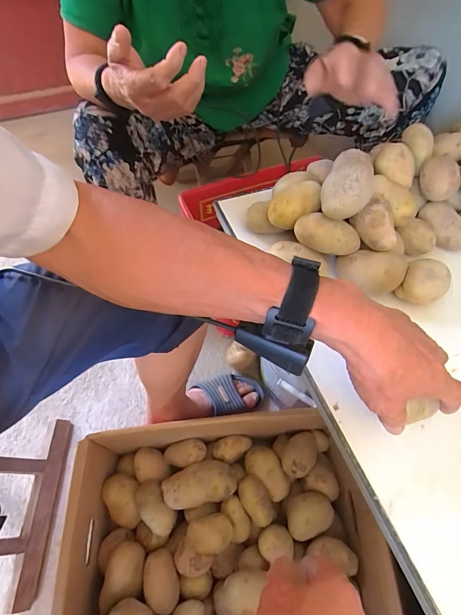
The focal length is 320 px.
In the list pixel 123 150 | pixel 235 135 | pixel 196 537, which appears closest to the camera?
pixel 196 537

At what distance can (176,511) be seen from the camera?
19.55 inches

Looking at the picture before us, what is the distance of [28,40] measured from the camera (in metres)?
0.98

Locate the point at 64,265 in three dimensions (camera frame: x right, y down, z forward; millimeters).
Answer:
(-131, -33, 256)

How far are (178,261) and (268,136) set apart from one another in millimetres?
730

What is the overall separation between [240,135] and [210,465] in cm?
71.7

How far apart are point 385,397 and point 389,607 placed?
1.101 ft

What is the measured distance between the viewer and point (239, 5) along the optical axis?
1.677 feet

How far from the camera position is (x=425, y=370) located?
256 millimetres

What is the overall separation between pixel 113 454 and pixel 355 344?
49.6 centimetres

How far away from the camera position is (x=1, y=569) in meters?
0.58

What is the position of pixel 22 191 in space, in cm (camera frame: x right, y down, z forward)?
(-13.1, -7.3, 20.5)

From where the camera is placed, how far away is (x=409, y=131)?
0.49 metres

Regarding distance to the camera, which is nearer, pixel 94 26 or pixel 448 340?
pixel 448 340

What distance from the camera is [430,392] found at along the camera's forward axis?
0.871ft

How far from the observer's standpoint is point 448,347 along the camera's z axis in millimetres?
390

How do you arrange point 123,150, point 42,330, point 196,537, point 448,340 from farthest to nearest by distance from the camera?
point 123,150, point 196,537, point 448,340, point 42,330

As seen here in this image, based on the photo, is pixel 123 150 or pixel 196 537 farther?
pixel 123 150

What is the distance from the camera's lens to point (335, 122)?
0.74 meters

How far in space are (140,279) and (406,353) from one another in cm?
20.8

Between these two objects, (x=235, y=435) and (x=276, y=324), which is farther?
(x=235, y=435)

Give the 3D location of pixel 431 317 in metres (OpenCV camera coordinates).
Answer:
(0.255, 0.013, 0.413)

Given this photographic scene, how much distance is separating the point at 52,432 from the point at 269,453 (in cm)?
46.0
